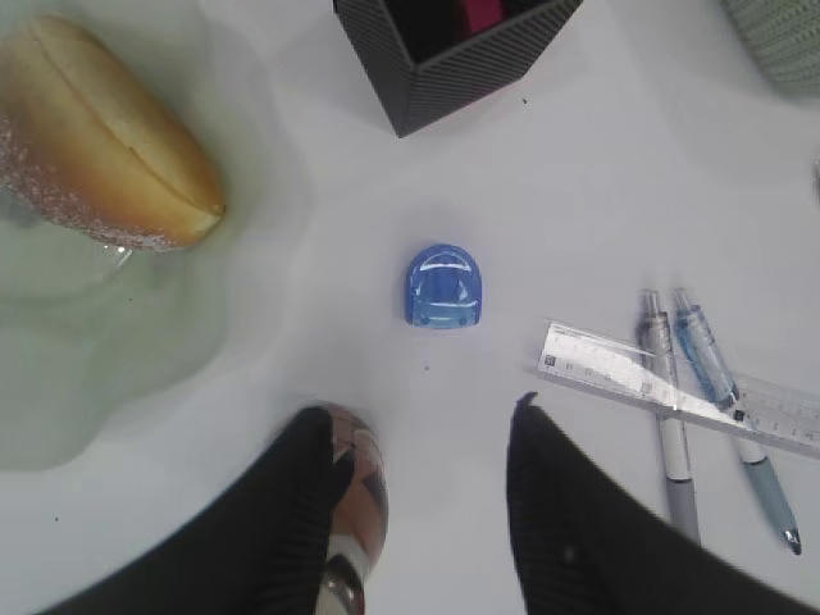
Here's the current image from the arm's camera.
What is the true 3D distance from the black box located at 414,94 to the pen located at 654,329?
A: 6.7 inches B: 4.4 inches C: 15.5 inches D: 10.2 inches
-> A
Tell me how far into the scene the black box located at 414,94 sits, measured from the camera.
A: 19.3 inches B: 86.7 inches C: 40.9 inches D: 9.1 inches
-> D
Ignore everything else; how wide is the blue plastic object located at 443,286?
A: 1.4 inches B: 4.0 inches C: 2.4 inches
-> A
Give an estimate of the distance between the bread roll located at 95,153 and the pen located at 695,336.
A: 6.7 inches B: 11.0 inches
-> B
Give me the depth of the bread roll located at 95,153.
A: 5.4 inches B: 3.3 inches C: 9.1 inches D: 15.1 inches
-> C
